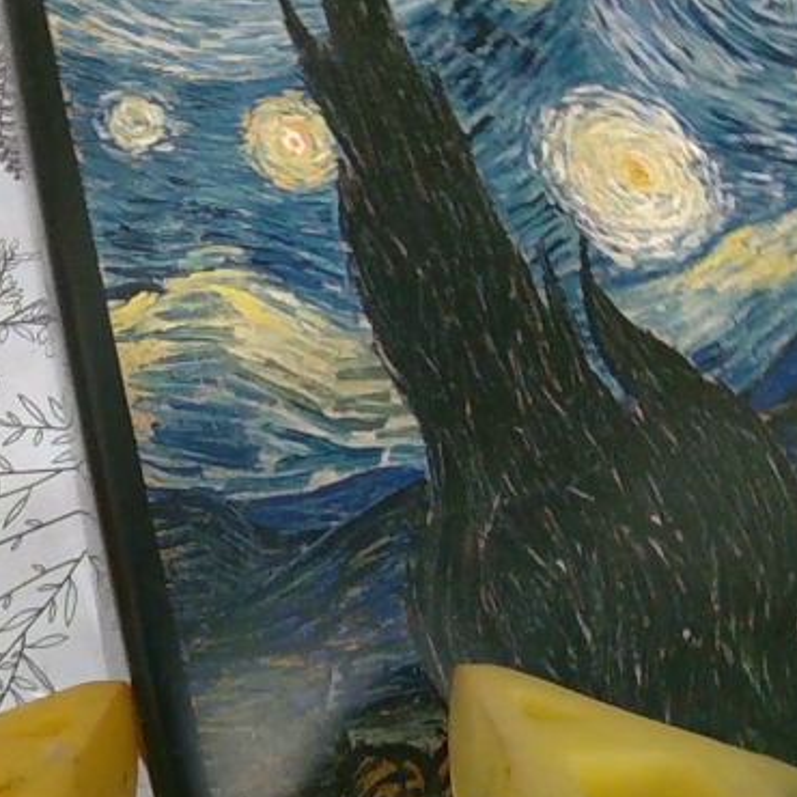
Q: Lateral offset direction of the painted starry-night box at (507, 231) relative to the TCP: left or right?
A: right
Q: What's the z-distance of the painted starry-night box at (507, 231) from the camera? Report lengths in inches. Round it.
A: about 5 inches
